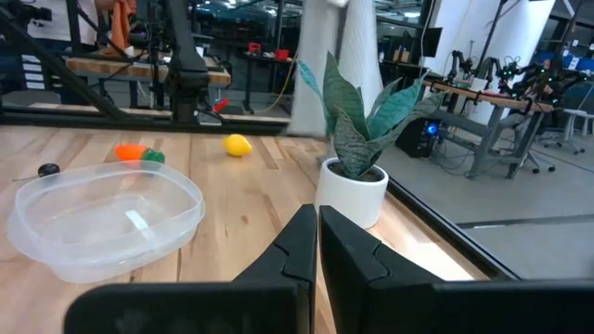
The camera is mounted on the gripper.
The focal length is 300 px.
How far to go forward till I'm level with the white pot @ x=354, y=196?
10.9 inches in the pointing direction.

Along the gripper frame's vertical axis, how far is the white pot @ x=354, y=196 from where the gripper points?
The gripper should go 5.1 inches down.

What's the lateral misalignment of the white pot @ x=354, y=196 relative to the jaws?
Estimate: 2.7 inches to the right.

